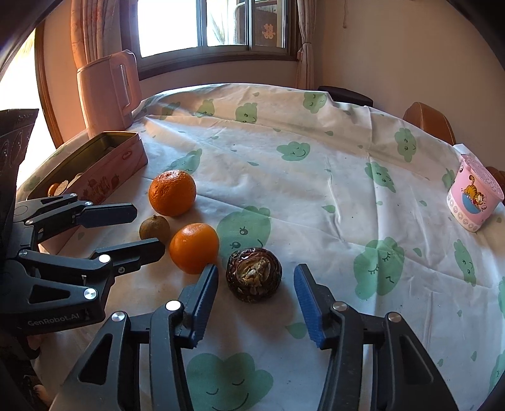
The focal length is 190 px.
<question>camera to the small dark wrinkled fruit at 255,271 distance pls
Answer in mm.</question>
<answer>Estimated at 112 millimeters.</answer>
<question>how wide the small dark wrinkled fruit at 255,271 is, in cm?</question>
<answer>I'd put it at 3.5 centimeters.</answer>
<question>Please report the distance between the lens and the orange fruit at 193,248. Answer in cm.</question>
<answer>It's 11.6 centimeters away.</answer>
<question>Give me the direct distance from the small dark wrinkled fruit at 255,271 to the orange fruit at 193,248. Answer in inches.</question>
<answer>About 1.6 inches, straight-line.</answer>
